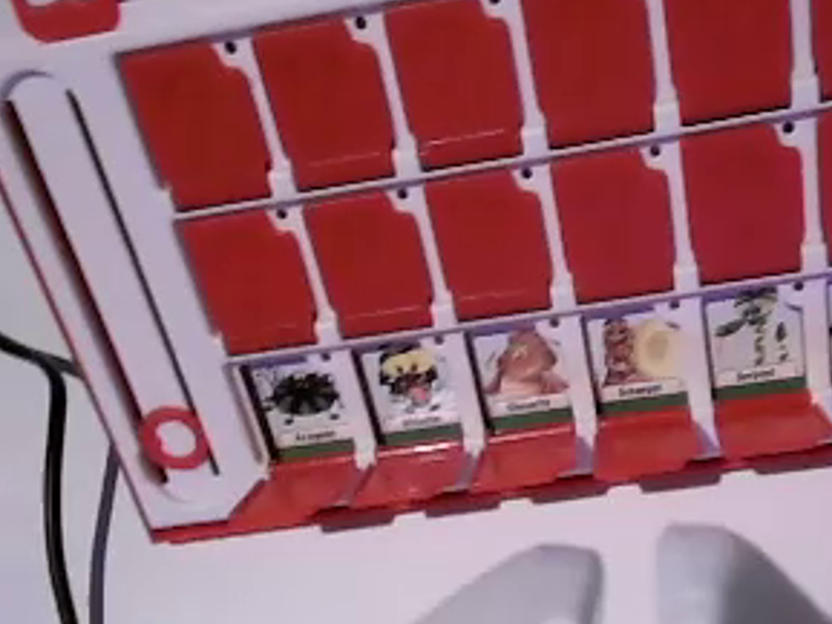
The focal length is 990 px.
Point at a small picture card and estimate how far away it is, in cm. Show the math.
Location: (755, 326)
Edges: (749, 288), (762, 393)
Apparent size = √((762 - 749)² + (393 - 288)²) = 106 px
Real size ≈ 3.0 cm
Distance = focal length · real size / apparent size = 990 · 3.0 / 106 = 28.0 cm
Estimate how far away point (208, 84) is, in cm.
23.1
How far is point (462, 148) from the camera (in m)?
0.236
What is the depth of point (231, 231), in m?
0.247
